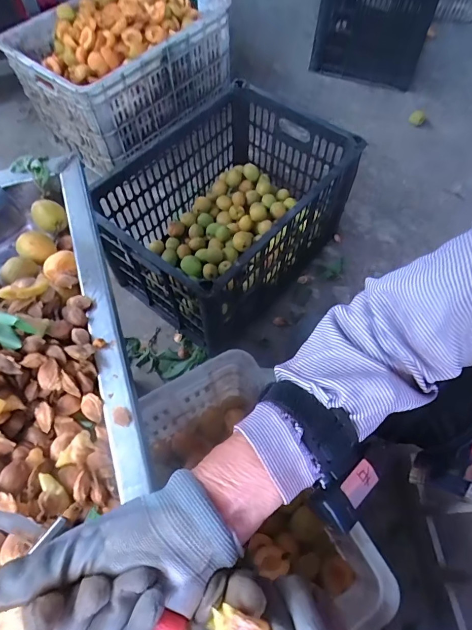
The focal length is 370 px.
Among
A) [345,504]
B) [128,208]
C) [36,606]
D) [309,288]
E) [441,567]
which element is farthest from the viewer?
[309,288]

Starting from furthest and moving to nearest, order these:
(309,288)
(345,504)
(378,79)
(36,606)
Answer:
(378,79) > (309,288) > (345,504) > (36,606)

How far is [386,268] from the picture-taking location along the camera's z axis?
3.225 feet

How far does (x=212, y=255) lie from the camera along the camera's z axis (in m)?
0.91

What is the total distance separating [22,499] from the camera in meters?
0.28

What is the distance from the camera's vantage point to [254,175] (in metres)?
1.03

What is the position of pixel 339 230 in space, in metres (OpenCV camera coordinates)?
(0.294, -0.240, 1.058)

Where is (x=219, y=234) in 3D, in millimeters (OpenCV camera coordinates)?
(-41, -205, 946)

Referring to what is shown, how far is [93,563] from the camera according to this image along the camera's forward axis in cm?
20.4

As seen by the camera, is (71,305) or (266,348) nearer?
(71,305)

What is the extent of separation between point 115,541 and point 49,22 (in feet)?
4.20

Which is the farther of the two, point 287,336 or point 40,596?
point 287,336

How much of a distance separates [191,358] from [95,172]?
0.72 metres

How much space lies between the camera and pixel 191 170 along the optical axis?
931mm

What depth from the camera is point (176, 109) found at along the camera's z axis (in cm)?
113.7

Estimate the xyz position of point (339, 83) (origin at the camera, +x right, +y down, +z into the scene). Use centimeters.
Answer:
(51.5, -114.8, 186.7)

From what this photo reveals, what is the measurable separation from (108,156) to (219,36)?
49.7 cm

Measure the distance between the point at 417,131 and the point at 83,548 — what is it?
1.78 m

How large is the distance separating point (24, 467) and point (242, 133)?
0.95m

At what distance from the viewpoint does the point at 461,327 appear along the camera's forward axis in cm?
23.2

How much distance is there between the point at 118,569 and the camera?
0.20 metres

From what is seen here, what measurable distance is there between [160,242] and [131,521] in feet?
2.67

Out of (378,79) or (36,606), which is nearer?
(36,606)
